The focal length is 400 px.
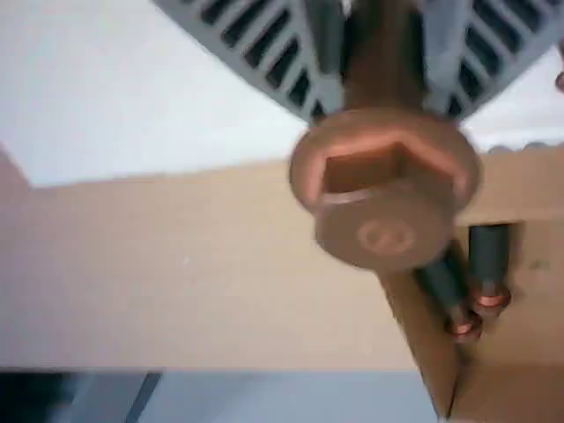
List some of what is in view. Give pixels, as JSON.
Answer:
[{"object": "bolt", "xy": [385, 198]}, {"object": "cardboard box", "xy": [528, 352]}]

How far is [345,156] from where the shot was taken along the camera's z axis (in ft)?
0.218
